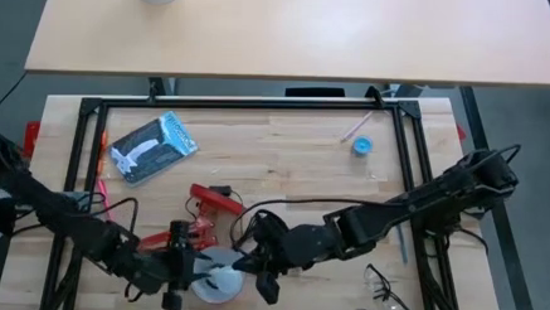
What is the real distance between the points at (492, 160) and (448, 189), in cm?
10.6
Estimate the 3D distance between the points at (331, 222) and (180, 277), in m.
0.29
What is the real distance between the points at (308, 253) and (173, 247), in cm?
27.2
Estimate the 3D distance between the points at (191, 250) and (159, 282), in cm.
13.3
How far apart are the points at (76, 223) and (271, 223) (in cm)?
34.2
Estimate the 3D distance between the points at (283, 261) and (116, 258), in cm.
29.8
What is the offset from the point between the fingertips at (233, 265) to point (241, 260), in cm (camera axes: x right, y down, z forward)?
1.5, -1.2, -1.0
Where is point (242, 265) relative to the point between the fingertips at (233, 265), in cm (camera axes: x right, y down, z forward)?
1.7, -0.5, -2.1
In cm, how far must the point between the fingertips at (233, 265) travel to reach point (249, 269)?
3.9
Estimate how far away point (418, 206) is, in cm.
65.3
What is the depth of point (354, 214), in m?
0.68
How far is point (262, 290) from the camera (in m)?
0.67
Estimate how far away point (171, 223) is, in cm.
84.1
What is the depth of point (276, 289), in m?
0.68
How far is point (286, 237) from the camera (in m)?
0.72
